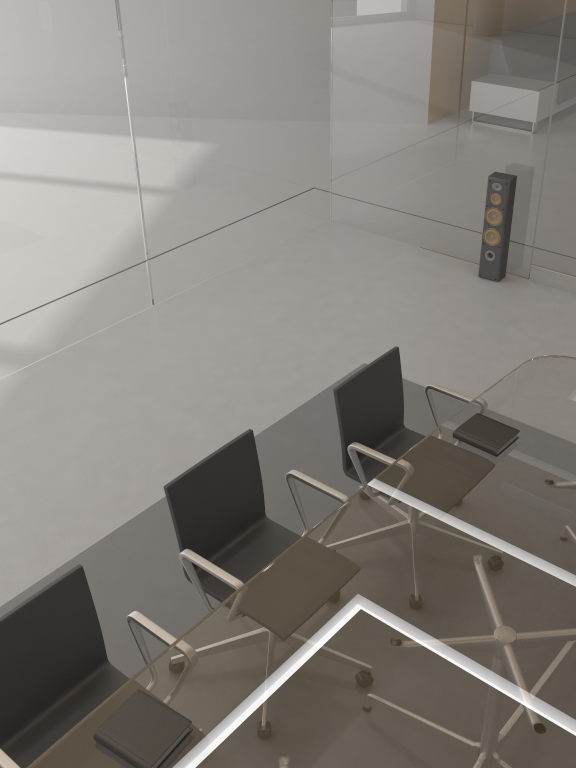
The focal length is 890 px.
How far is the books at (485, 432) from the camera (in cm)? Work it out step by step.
Opposite edges: (462, 423), (510, 444)
Physical size ≈ 19.1 cm
Apparent size = sqrt((510 - 462)^2 + (444 - 423)^2) = 52 px
Depth = focal length * physical size / apparent size = 890 * 19.1 / 52 = 326.9 cm
